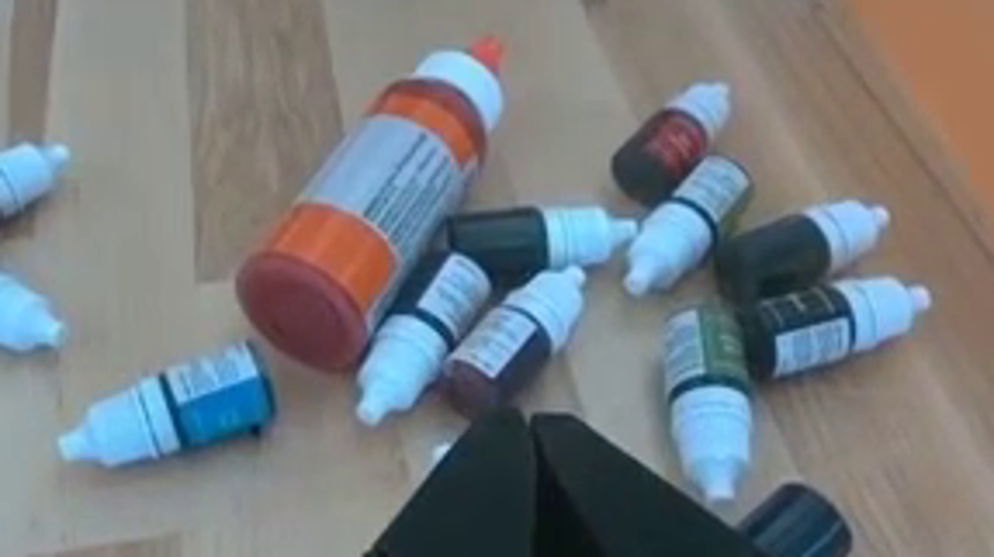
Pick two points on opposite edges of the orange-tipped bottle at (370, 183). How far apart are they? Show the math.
Real size ≈ 3.2 cm
Opposite edges: (329, 157), (437, 226)
Apparent size = √((437 − 329)² + (226 − 157)²) = 128 px
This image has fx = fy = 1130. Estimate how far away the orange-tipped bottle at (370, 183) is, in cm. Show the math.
Depth = focal length × real size / apparent size = 1130 × 3.2 / 128 = 28.2 cm
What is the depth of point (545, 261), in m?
0.287
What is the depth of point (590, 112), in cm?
34.6
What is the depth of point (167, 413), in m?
0.251
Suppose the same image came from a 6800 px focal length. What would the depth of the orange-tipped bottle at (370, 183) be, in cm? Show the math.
Depth = focal length × real size / apparent size = 6800 × 3.2 / 128 = 170.0 cm
